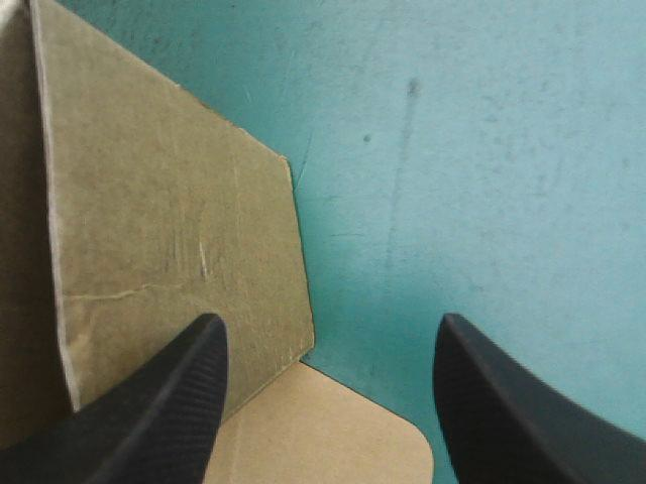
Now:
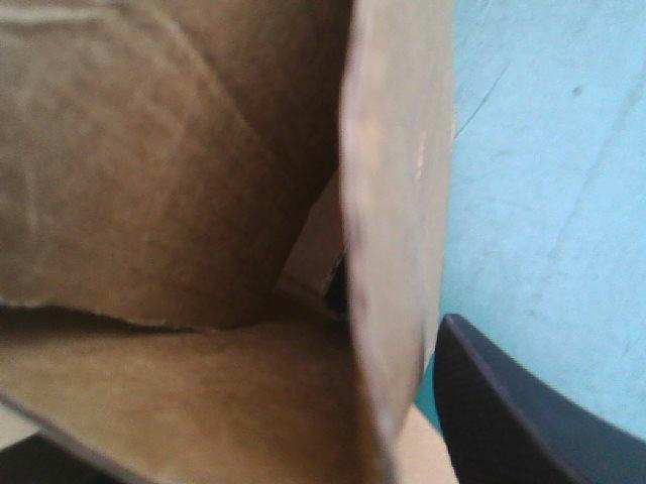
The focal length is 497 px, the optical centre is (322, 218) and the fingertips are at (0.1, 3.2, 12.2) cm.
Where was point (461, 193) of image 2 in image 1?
[309, 236]
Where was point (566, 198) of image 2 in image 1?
[384, 218]
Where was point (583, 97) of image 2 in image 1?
[373, 142]
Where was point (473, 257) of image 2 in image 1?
[332, 282]
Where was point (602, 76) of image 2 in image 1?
[380, 123]
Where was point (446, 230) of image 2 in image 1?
[306, 270]
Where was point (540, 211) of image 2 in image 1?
[369, 234]
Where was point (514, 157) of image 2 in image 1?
[339, 199]
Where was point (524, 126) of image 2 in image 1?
[338, 175]
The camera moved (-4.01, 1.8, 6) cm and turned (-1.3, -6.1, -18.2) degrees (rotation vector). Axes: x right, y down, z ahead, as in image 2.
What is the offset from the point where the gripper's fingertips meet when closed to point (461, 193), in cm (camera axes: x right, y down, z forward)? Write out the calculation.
In image 1: (309, 236)
Lens distortion: small
Without the rotation = (309, 236) rotated by (1.3, 6.1, 18.2) degrees = (358, 228)
Shift in x = 358 - 461 = -103 px
Pixels from centre = 358 - 322 = 36 px
Depth = (focal length * move right - pixels from centre * move ahead) / shift = (497 * (-4.01) - 36 * 6) / (-103) = (-1992.97 - 216) / (-103) = -2208.97 / (-103) = 21.4 cm
Right of the camera = (x - centre x) * depth / focal length = (461 - 322) * 21.4 / 497 = 6.0 cm
Down from the camera = (y - centre y) * depth / focal length = (193 - 218) * 21.4 / 497 = -1.1 cm
From the fingertips = (right, down, depth) - fingertips = (6.0, -1.1, 21.4) - (0.1, 3.2, 12.2) = (5.9, -4.3, 9.2) cm
Between the fingers? no
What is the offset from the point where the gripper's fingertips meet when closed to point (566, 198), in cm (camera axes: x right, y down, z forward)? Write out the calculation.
In image 1: (384, 218)
Lens distortion: small
Without the rotation = (384, 218) rotated by (1.3, 6.1, 18.2) degrees = (436, 235)
Shift in x = 436 - 566 = -130 px
Pixels from centre = 436 - 322 = 114 px
Depth = (focal length * move right - pixels from centre * move ahead) / shift = (497 * (-4.01) - 114 * 6) / (-130) = (-1992.97 - 684) / (-130) = -2676.97 / (-130) = 20.6 cm
Right of the camera = (x - centre x) * depth / focal length = (566 - 322) * 20.6 / 497 = 10.1 cm
Down from the camera = (y - centre y) * depth / focal length = (198 - 218) * 20.6 / 497 = -0.8 cm
From the fingertips = (right, down, depth) - fingertips = (10.1, -0.8, 20.6) - (0.1, 3.2, 12.2) = (10.0, -4.0, 8.4) cm
Between the fingers? no
